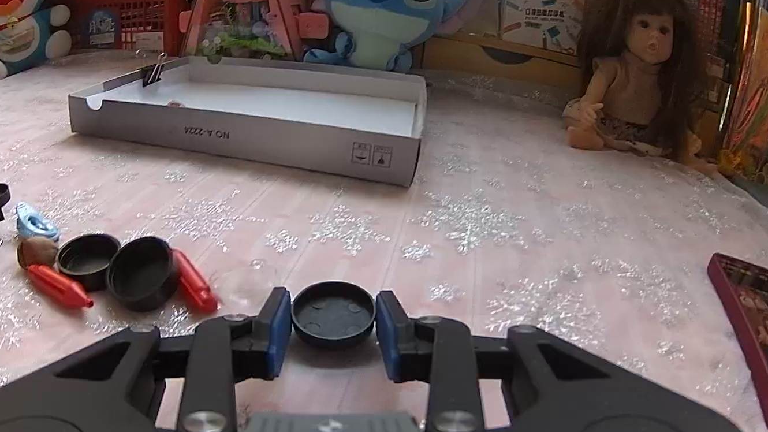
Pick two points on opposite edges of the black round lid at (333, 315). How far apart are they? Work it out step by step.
Real size ≈ 2.7 cm
Endpoints: (333, 280), (333, 350)
Size in pixels = 350 − 280 = 70 px
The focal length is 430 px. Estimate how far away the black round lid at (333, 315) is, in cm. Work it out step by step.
Depth = focal length × real size ÷ size in pixels = 430 × 2.7 ÷ 70 = 16.6 cm
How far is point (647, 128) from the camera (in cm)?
41.7
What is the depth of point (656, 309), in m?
0.180
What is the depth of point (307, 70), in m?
0.494
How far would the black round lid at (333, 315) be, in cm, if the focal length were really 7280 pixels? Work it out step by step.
Depth = focal length × real size ÷ size in pixels = 7280 × 2.7 ÷ 70 = 280.8 cm
